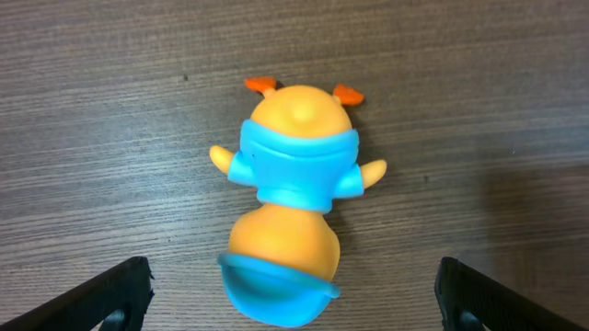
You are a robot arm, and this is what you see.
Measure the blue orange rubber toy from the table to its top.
5.1 cm
